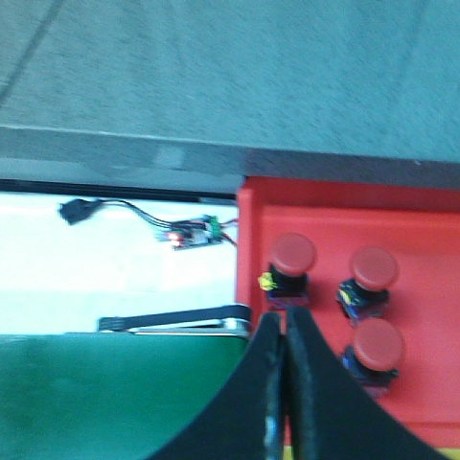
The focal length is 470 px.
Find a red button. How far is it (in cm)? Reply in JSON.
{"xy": [378, 344], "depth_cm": 33.1}
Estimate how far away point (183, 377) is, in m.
0.315
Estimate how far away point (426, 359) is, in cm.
40.6
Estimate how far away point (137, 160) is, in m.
0.439
